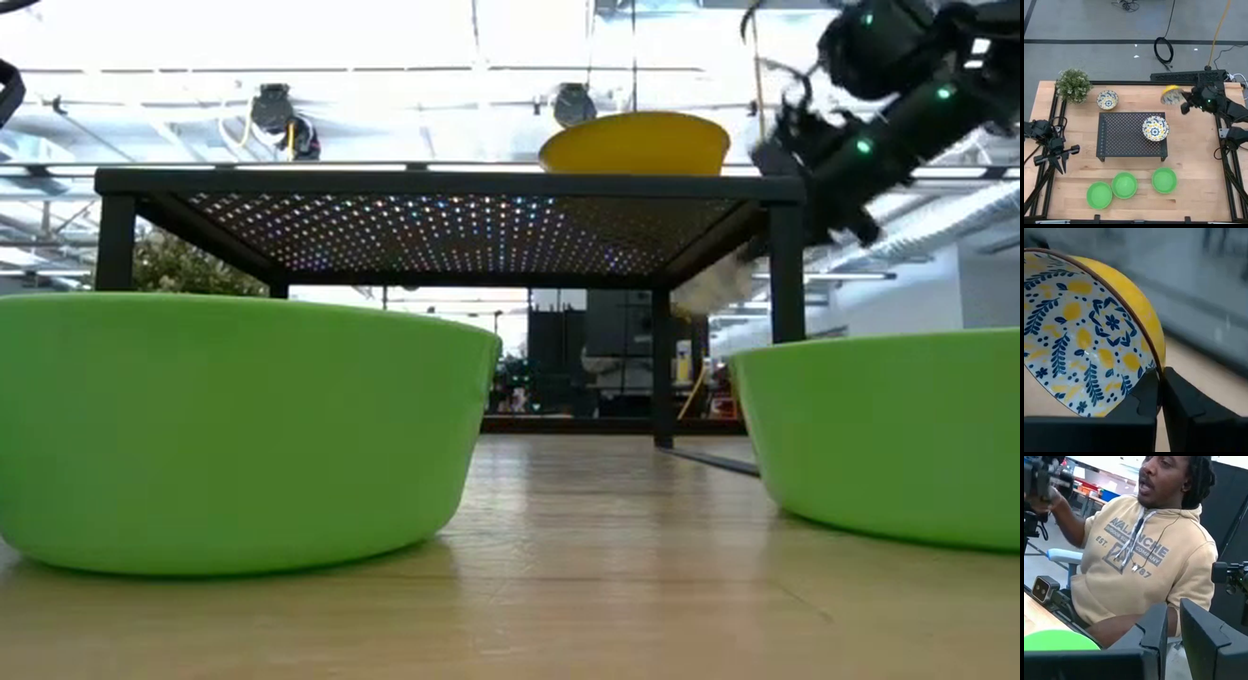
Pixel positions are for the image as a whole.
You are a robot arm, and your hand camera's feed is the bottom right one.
- Give me the side offset to the tan hoodie near (x=1138, y=562), measured from the fingertips. No need to be exact.
- 0.05 metres to the left
- Tell me how much farther the gripper must advance to line up with the tan hoodie near (x=1138, y=562). No need to be exact.
- about 0.38 metres
